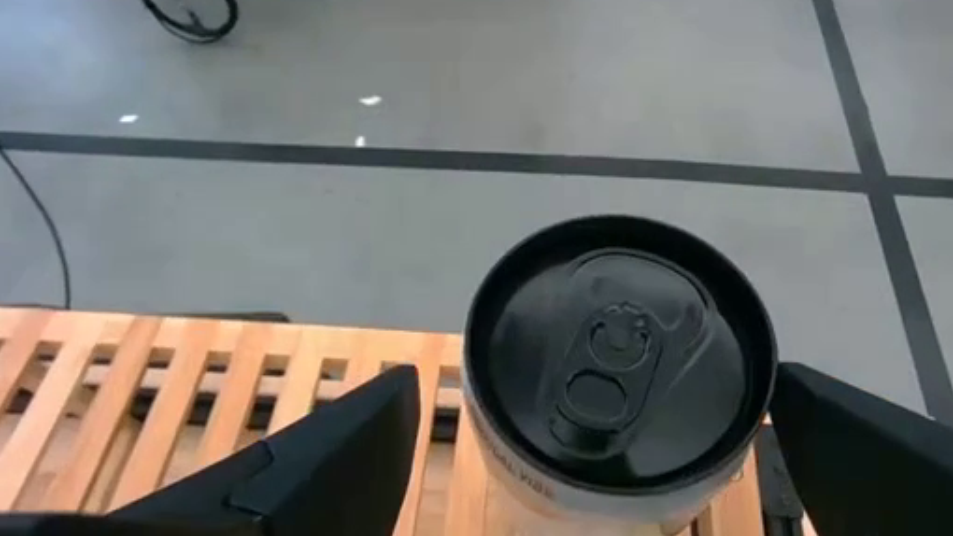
**Where is the black-topped can at x=621, y=352 relative to my fingertips, in my own frame?**
0.3 cm to the right, 0.8 cm up, 0.2 cm back.

